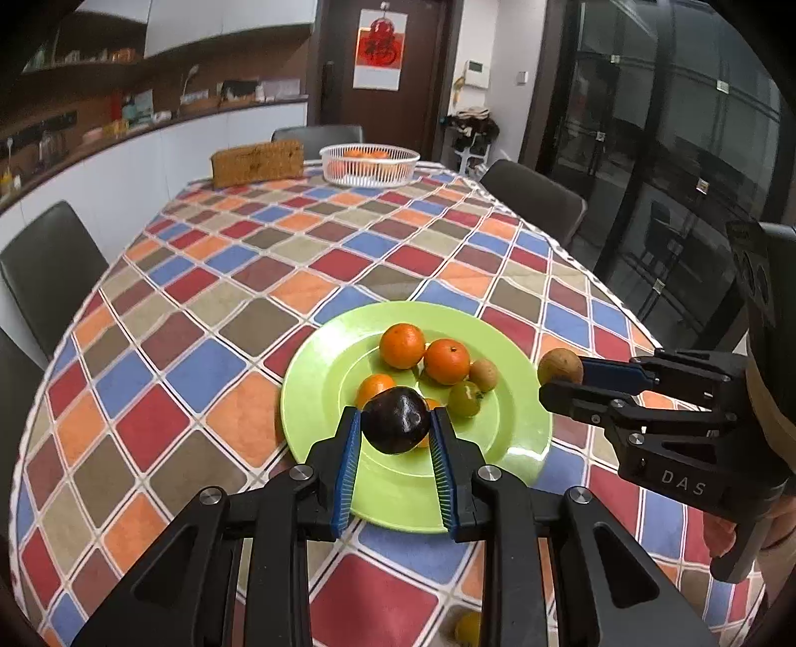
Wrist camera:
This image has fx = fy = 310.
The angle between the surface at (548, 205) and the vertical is 28 degrees.
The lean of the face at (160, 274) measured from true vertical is 90 degrees.
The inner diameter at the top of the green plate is 19.8 cm.
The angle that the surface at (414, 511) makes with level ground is 16 degrees.
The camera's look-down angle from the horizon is 41 degrees.
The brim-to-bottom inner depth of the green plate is 1.5 cm.
